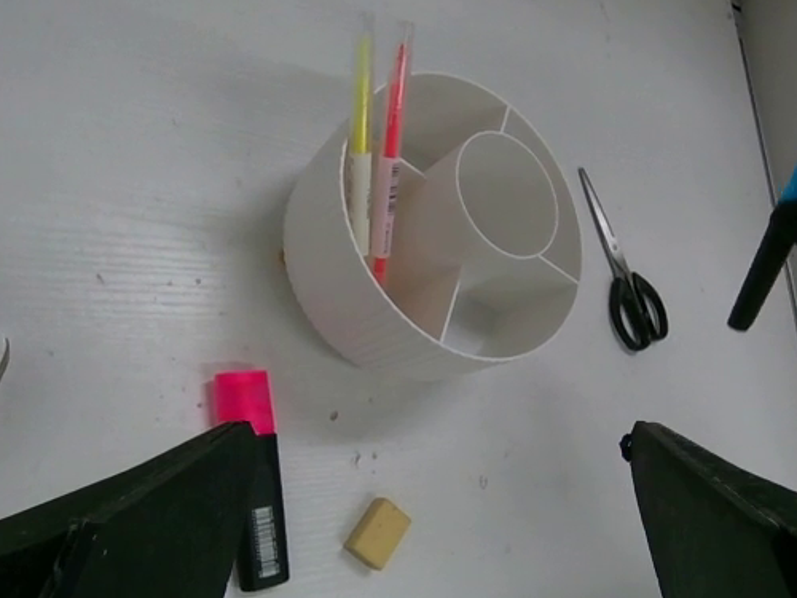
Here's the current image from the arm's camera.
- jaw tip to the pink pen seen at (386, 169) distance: 16.4 cm
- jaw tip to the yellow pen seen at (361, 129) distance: 16.9 cm
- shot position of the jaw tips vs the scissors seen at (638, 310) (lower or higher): lower
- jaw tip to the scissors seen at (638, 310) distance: 39.3 cm
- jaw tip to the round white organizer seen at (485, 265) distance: 15.1 cm
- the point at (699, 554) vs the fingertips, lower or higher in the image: lower
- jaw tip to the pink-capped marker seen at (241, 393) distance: 18.0 cm
